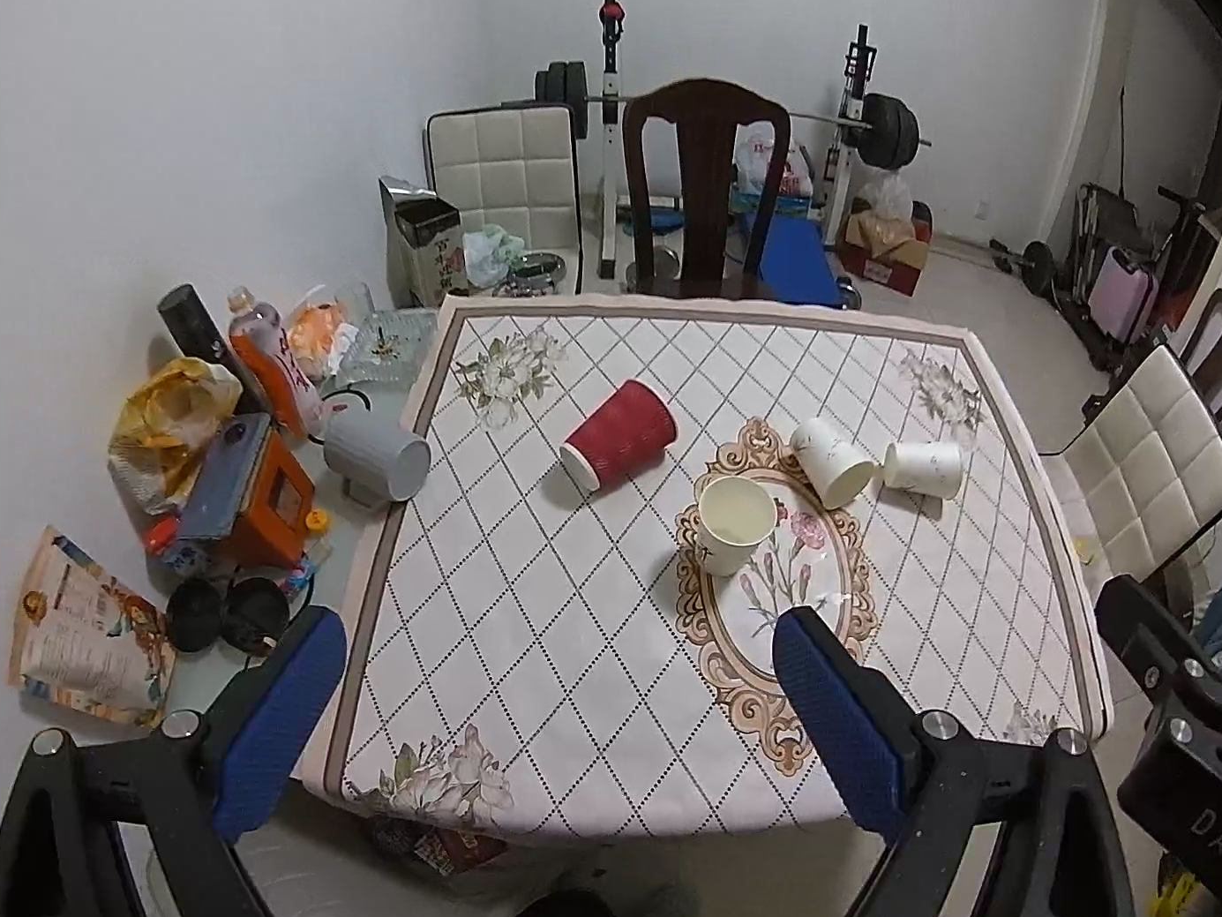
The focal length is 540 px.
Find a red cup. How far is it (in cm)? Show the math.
Position in the image: (632, 426)
Endpoints: (591, 414), (644, 467)
Span in pixels = sqrt((644 - 591)^2 + (467 - 414)^2) = 75 px
True span: about 8.1 cm
Depth = focal length * true span / span in pixels = 540 * 8.1 / 75 = 58.3 cm
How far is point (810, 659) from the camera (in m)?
0.092
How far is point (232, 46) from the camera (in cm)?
50.9
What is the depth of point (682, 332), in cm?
75.1
